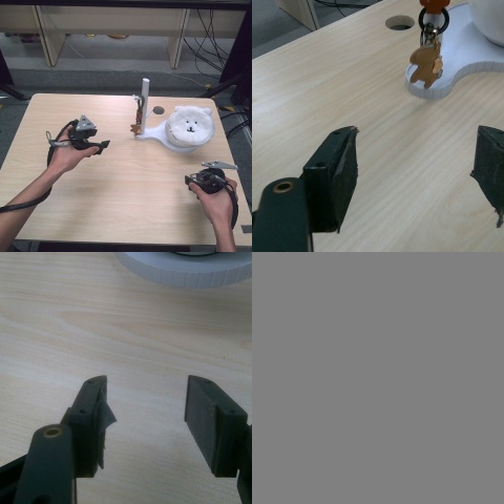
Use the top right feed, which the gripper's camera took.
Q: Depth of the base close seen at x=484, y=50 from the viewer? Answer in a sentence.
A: The base close seen at x=484, y=50 appears at a camera distance of 28.6 centimetres.
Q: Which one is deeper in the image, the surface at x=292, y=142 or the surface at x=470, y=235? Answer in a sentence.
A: Of the two, the surface at x=470, y=235 and the surface at x=292, y=142, the farther is the surface at x=292, y=142.
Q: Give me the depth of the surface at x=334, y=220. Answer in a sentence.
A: The camera's distance to the surface at x=334, y=220 comes out to 7.5 centimetres.
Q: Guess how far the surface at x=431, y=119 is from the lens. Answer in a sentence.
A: The depth of the surface at x=431, y=119 is 24.8 centimetres.
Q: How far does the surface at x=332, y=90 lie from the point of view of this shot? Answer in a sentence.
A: The depth at the surface at x=332, y=90 is 29.1 centimetres.
